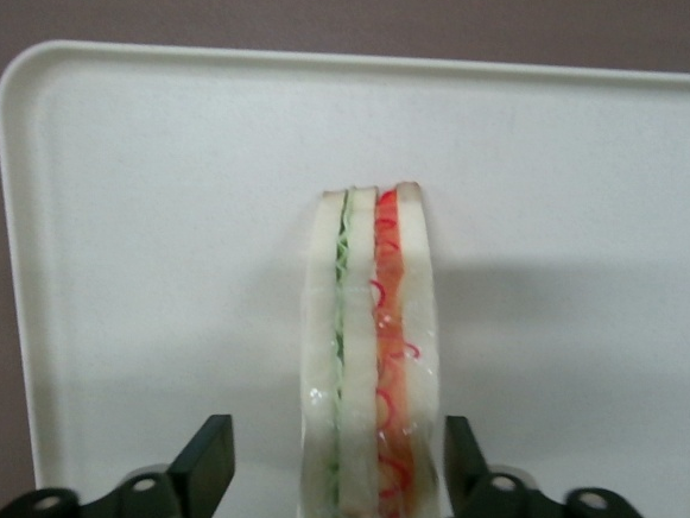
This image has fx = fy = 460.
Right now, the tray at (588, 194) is 161 mm from the gripper tips.
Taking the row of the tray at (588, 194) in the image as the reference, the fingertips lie below it.
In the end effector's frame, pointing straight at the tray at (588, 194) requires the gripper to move up.
